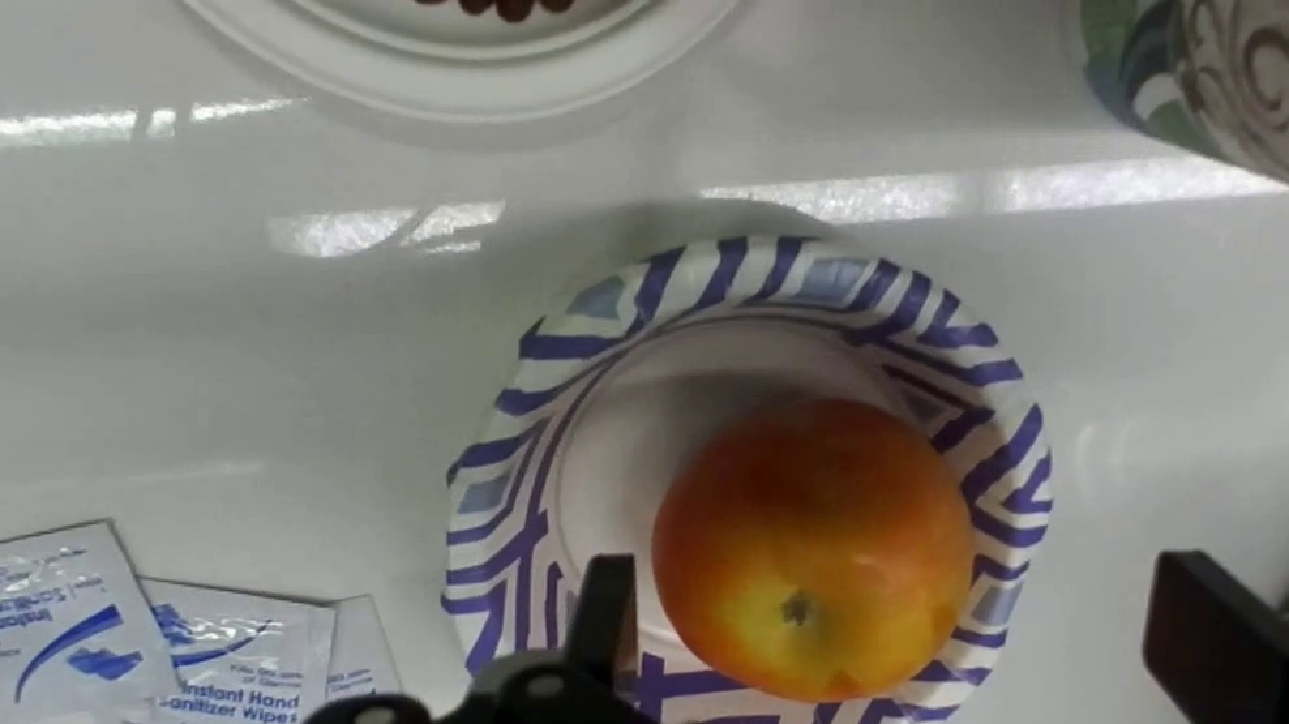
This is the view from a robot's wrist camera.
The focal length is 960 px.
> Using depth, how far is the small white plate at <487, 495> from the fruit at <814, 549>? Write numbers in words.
seven centimetres
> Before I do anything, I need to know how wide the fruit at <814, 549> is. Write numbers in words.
seven centimetres
